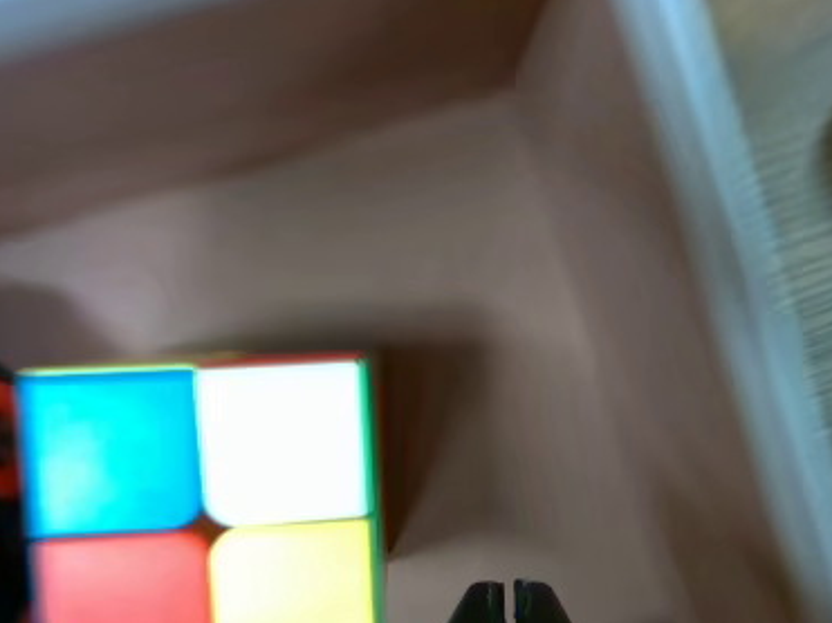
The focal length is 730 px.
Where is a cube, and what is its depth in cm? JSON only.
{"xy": [198, 462], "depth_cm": 9.7}
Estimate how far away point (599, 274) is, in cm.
14.8
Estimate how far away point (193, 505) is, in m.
0.097
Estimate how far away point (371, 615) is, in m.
0.101
